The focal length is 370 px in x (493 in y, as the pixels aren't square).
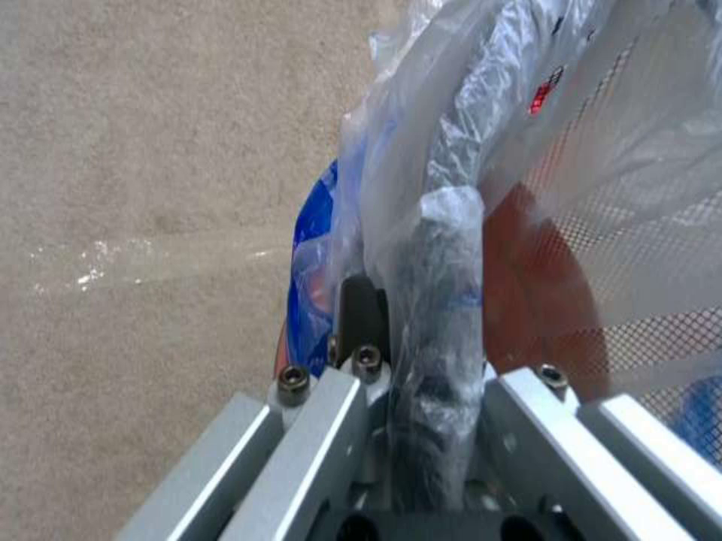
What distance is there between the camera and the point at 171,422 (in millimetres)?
384

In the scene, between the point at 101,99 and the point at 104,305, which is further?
the point at 101,99

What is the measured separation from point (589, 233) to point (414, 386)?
0.524 feet

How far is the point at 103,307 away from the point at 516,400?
437 mm

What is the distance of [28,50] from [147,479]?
404 mm

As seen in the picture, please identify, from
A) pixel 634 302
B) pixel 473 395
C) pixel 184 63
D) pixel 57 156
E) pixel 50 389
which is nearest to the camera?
pixel 473 395

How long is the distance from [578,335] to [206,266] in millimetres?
389

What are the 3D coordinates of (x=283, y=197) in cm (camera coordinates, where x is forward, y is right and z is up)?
(51.2, -10.8, 7.5)

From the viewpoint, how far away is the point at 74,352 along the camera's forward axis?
369 mm

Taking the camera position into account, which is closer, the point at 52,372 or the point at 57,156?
the point at 52,372

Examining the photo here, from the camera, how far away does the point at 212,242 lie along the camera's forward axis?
455 millimetres

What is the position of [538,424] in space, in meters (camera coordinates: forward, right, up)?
(0.071, 0.034, -0.023)

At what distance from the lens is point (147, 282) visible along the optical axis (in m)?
0.413

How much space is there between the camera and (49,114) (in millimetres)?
425

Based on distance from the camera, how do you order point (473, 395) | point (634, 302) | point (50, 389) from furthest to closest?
1. point (50, 389)
2. point (634, 302)
3. point (473, 395)

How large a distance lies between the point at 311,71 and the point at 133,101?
258 mm

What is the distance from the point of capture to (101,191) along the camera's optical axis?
42.2 centimetres

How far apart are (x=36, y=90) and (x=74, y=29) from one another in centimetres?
8.2

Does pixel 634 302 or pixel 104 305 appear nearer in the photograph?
pixel 634 302

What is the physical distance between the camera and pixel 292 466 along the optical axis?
0.066 m

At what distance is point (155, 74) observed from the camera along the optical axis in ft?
1.607

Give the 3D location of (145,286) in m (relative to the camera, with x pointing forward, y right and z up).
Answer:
(0.411, -0.242, -0.015)

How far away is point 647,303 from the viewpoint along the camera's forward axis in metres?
0.191
